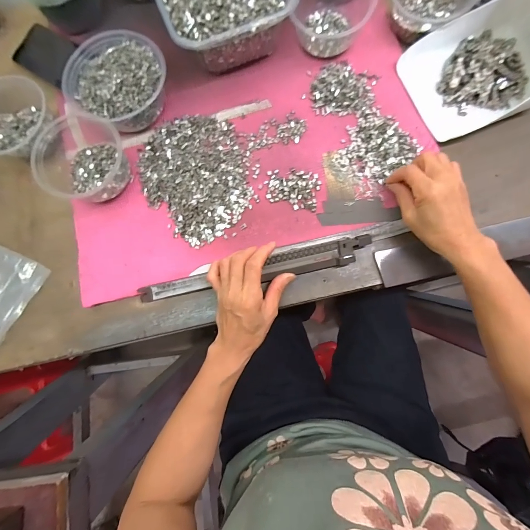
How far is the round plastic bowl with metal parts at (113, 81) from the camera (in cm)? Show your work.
Edges: (61, 80), (165, 80)
True size ≈ 14.6 cm
Apparent size = 165 − 61 = 104 px
Focal length ≈ 290 px
Distance = focal length × true size ÷ apparent size = 290 × 14.6 ÷ 104 = 40.7 cm
